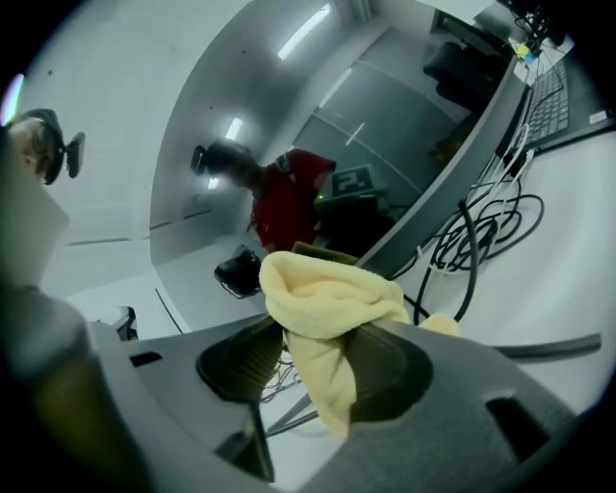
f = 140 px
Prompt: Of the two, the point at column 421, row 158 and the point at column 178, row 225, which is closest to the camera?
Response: The point at column 421, row 158.

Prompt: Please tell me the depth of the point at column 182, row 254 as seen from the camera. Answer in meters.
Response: 2.34 m.

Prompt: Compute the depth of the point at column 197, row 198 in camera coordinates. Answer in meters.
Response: 2.57 m.

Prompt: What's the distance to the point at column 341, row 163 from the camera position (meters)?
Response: 2.11 m.

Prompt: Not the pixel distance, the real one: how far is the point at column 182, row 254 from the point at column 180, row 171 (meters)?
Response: 1.56 m.

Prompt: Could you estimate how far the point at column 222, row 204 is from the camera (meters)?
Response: 3.23 m.

